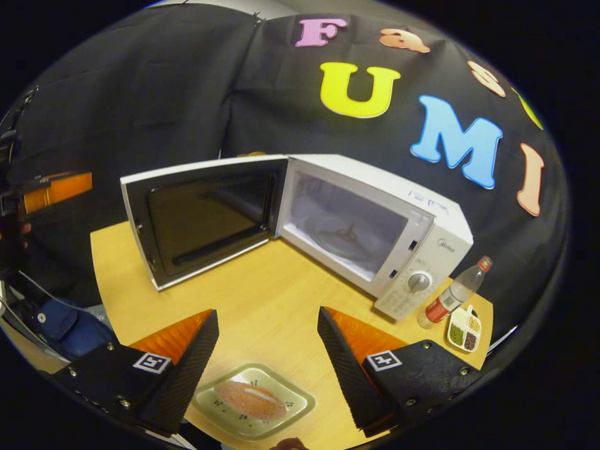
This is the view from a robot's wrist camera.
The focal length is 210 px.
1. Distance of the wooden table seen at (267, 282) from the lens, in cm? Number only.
41
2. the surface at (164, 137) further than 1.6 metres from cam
no
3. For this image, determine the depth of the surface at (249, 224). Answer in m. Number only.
0.46
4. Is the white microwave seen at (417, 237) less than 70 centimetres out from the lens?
yes
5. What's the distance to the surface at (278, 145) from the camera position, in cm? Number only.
88
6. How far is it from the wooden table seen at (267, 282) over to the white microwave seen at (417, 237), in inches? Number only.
12
